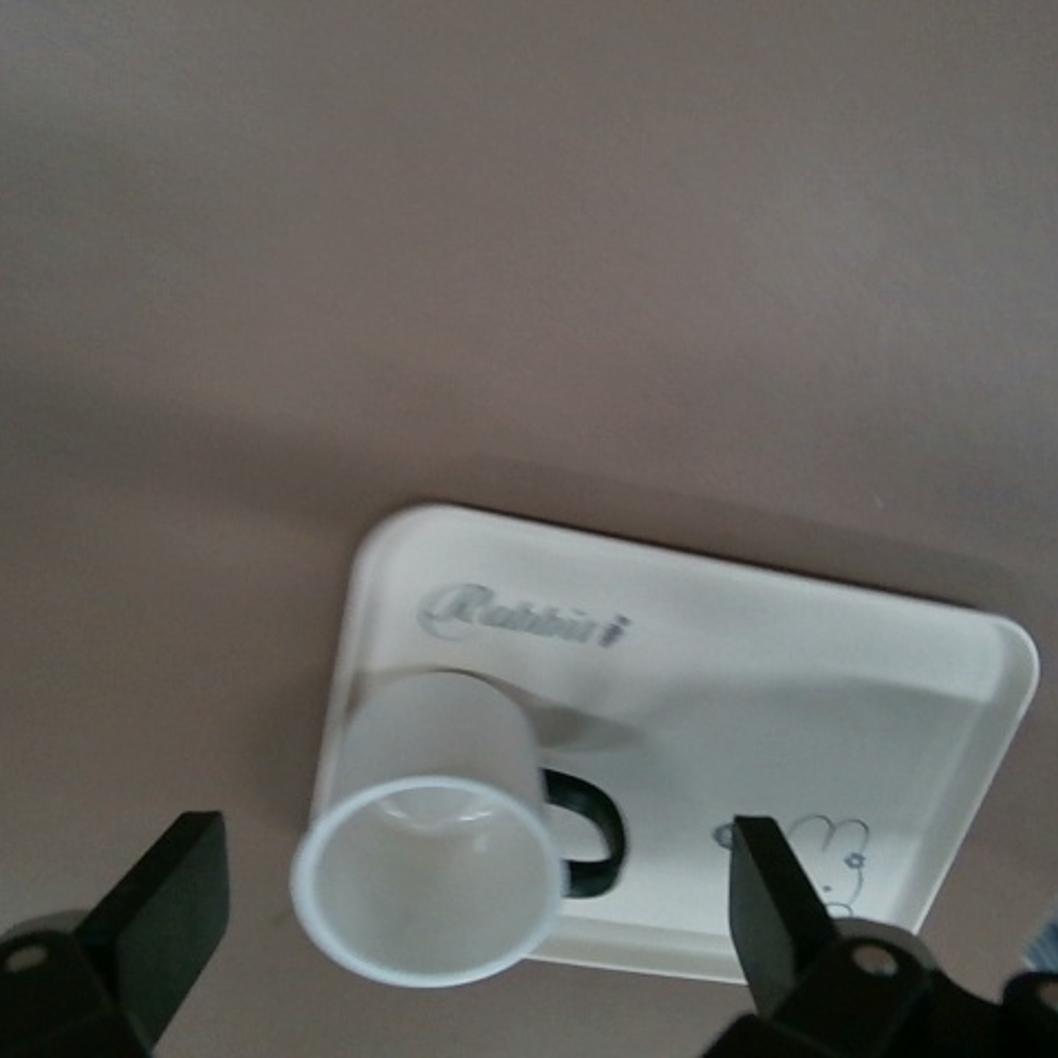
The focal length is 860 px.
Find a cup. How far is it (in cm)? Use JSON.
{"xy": [428, 876], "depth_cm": 35.2}
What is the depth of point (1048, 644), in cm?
39.0
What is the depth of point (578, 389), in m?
0.335
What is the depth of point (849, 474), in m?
0.355
